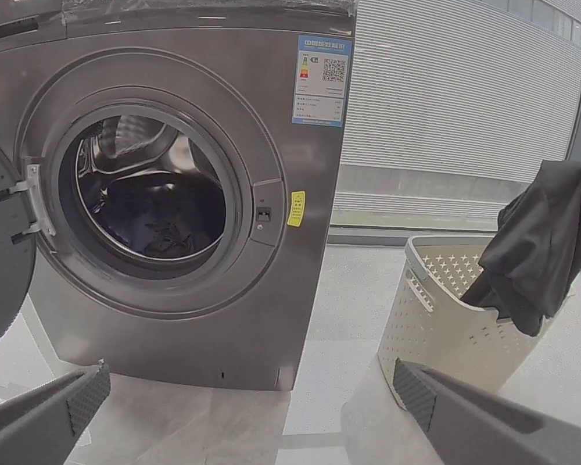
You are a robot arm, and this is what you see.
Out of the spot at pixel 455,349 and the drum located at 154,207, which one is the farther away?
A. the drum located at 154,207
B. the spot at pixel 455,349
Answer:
A. the drum located at 154,207
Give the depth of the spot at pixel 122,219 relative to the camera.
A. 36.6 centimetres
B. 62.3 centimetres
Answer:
B. 62.3 centimetres
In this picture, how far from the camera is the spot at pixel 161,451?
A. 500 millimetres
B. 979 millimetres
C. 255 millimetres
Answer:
A. 500 millimetres
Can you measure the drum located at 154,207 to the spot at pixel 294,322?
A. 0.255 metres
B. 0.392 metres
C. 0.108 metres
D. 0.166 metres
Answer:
B. 0.392 metres
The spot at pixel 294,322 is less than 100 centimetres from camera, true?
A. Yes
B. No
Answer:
A. Yes
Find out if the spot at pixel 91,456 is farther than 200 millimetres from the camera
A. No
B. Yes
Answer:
B. Yes
